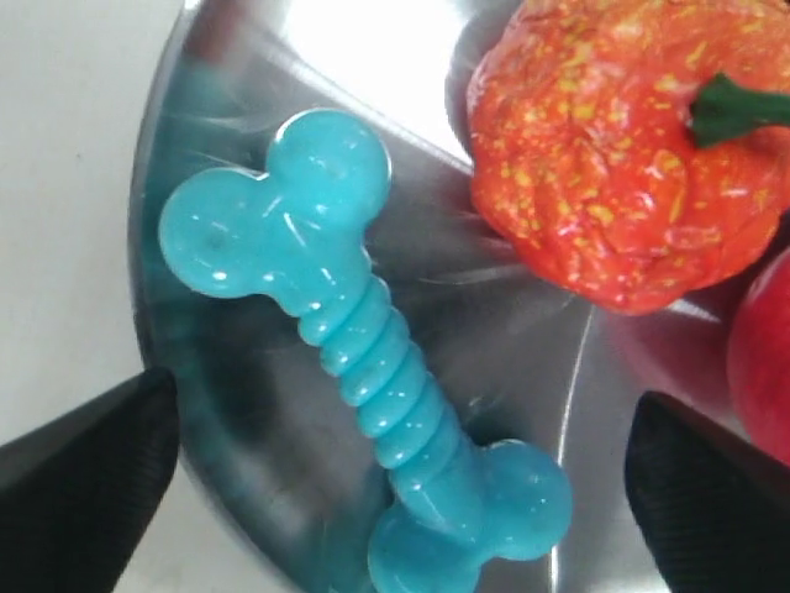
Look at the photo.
Query: If you numbered the turquoise bone near (372, 352) and the orange pumpkin near (617, 162) from right to left, which would get number 1: the turquoise bone near (372, 352) or the orange pumpkin near (617, 162)?
Result: the orange pumpkin
Query: If I want a cropped picture showing the orange pumpkin near (617, 162) without the turquoise bone near (372, 352), should I cut from the left or right side?
Result: left
